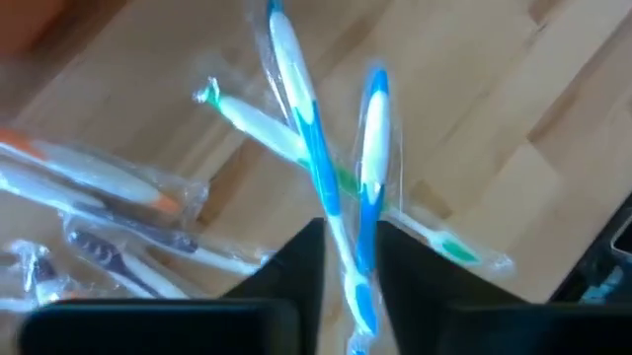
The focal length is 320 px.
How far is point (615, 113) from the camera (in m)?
0.221
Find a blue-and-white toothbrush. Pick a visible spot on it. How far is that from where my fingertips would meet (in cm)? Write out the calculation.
Where the fingertips would meet: pixel (347, 236), depth ≈ 11.0 cm
Blue-and-white toothbrush: pixel (373, 168), depth ≈ 17.3 cm
Forward = object depth − fingertip depth = 17.3 − 11.0 = 6.3 cm
Right of the fingertips ≈ 2.0 cm
Down from the fingertips ≈ -2.6 cm
Straight-line distance = √(forward² + right² + down²) = √(6.3² + 2.0² + (-2.6)²) = 7.1 cm
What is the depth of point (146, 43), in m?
0.159
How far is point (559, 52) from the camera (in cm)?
20.8
